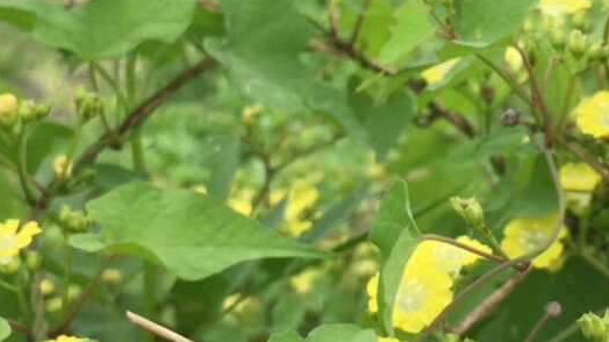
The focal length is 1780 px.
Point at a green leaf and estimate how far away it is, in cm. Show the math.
Pixel: (183, 230)
Edge pixels: (87, 207), (320, 254)
Apparent span = √((320 - 87)² + (254 - 207)²) = 238 px
True span ≈ 5.2 cm
Distance = focal length · true span / apparent span = 1780 · 5.2 / 238 = 38.9 cm
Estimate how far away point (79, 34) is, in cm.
43.6
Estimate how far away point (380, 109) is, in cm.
45.5
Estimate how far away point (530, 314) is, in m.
0.42
